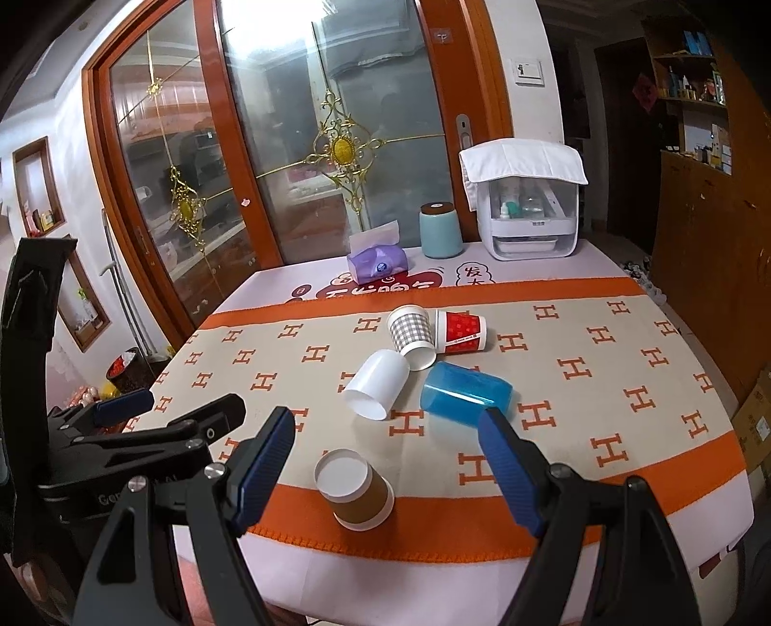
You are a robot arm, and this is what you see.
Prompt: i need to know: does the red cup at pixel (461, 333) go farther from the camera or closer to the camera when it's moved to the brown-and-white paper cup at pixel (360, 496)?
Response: closer

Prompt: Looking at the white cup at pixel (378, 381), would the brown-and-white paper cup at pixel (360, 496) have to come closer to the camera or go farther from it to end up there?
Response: farther

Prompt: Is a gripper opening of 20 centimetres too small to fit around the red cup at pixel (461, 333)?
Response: no

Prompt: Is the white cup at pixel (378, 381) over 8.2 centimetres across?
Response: no

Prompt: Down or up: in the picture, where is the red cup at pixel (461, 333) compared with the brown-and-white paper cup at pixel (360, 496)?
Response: up

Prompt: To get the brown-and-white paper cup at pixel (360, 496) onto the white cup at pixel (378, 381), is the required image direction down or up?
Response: up

